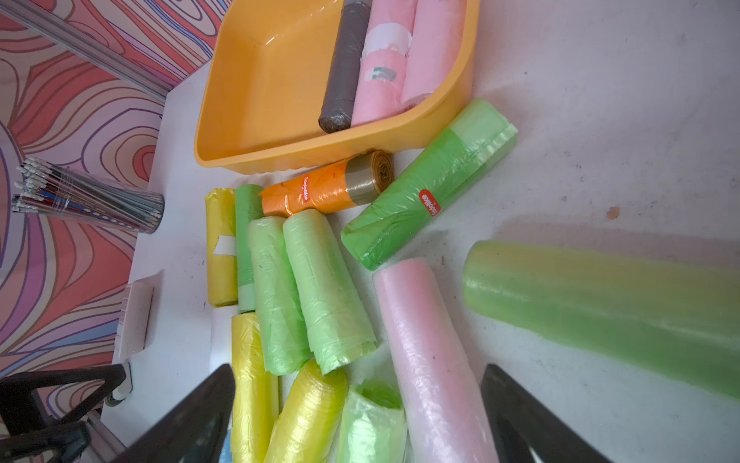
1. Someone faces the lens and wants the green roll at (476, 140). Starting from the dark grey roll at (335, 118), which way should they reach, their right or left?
Left.
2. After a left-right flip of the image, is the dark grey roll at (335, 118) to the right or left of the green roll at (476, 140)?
Right.
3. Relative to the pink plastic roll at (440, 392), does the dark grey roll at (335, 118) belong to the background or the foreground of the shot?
The background.
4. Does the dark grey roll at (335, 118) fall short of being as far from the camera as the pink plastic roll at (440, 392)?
No.
